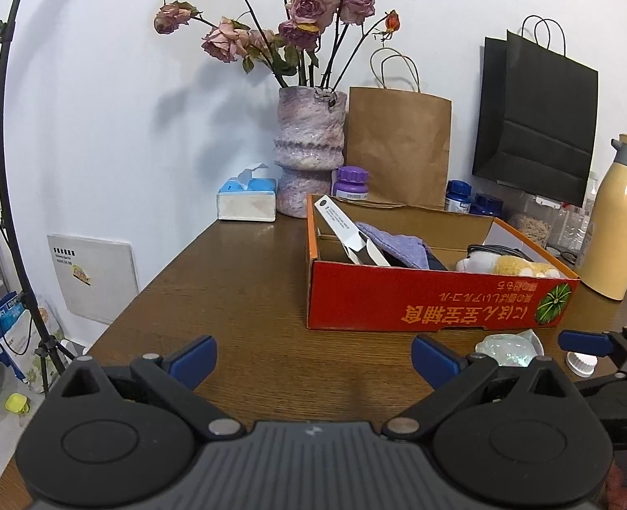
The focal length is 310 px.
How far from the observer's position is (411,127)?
508 mm

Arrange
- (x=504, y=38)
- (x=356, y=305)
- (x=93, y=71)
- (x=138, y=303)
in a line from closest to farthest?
1. (x=356, y=305)
2. (x=138, y=303)
3. (x=504, y=38)
4. (x=93, y=71)

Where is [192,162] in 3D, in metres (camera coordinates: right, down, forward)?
(-0.279, -0.215, 0.647)

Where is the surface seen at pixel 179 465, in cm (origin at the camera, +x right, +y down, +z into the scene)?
(-2.5, 3.8, 4.2)

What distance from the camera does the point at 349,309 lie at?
0.850 feet

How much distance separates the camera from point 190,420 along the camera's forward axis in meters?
0.059

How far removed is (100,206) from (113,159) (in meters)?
0.150

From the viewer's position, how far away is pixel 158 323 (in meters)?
0.256

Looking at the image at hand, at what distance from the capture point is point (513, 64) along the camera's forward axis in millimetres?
402

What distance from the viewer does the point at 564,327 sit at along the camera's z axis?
28.9 centimetres

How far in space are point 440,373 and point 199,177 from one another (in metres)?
0.678

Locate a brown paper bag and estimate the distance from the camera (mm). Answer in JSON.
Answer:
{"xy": [398, 146], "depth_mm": 525}

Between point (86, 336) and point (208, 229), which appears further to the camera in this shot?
point (86, 336)

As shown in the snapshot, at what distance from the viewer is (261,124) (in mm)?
602

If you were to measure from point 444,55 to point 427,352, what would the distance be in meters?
0.636

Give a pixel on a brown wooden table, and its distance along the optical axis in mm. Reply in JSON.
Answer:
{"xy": [251, 300], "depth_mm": 309}

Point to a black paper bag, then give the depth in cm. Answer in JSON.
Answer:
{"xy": [538, 124], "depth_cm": 43.5}

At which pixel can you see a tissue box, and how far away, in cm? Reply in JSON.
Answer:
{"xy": [246, 200], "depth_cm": 50.5}

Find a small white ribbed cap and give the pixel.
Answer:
(580, 364)

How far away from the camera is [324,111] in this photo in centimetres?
47.0

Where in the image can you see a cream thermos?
(613, 218)

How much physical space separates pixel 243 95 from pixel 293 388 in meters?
0.590

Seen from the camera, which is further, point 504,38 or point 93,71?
point 93,71
